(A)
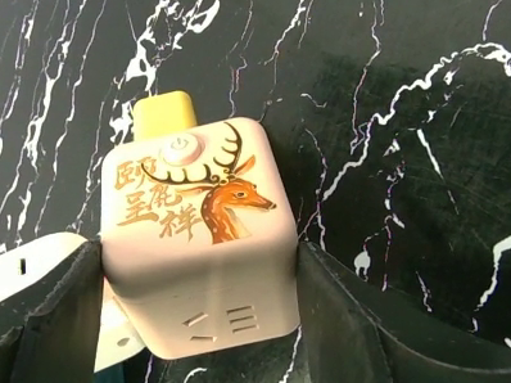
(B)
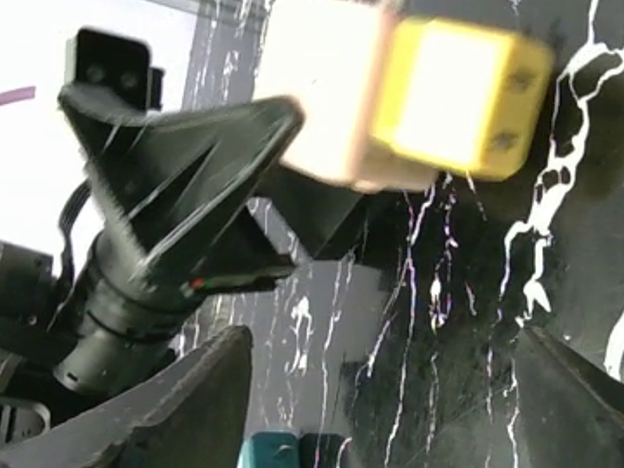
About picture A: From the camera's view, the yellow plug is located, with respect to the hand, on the left.
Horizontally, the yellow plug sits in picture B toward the right.
